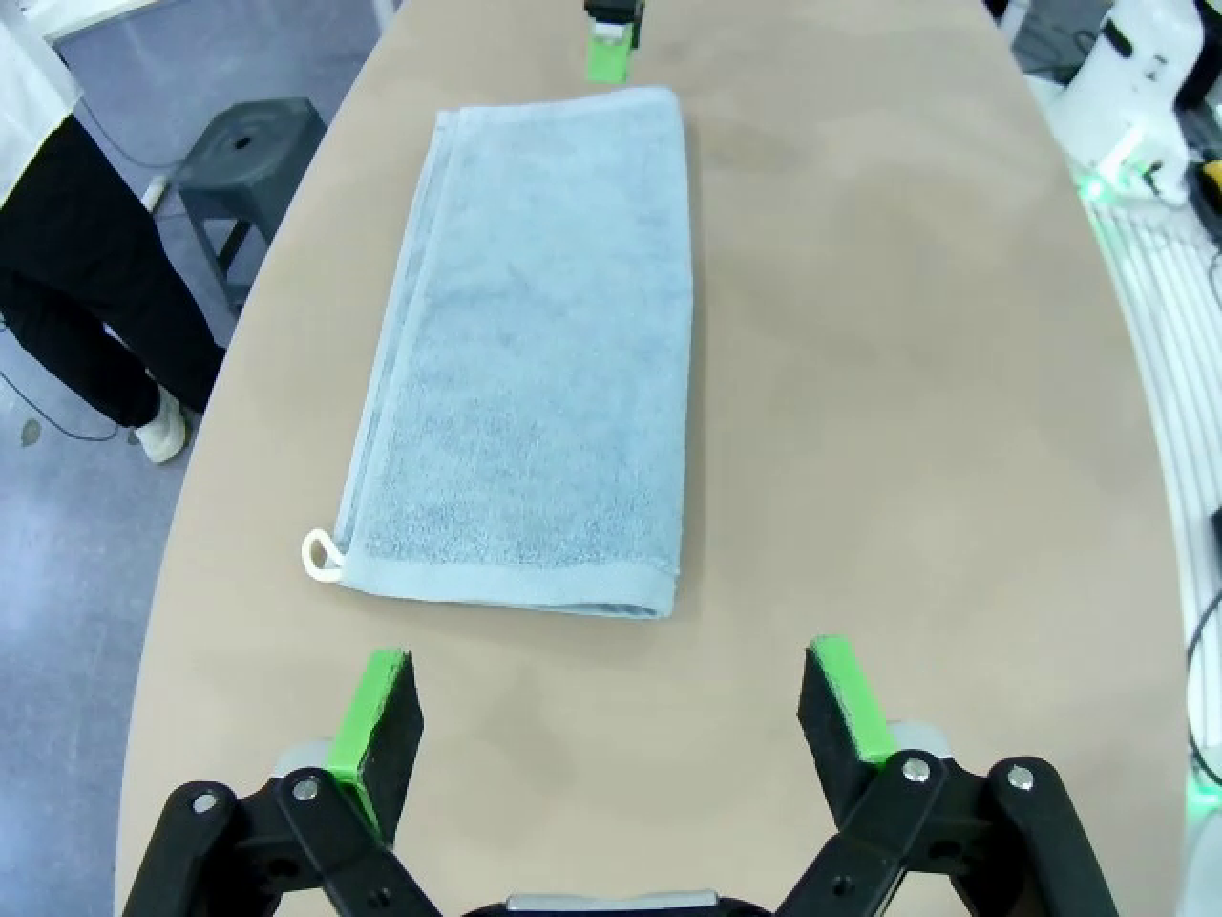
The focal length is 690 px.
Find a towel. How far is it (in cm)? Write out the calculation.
Pixel: (527, 381)
Endpoints: (381, 330), (689, 357)
Apparent size = √((689 − 381)² + (357 − 330)²) = 309 px
Actual size ≈ 17.6 cm
Depth = focal length × actual size ÷ apparent size = 690 × 17.6 ÷ 309 = 39.3 cm
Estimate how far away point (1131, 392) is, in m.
0.367
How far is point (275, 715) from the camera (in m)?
0.299
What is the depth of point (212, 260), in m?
1.302
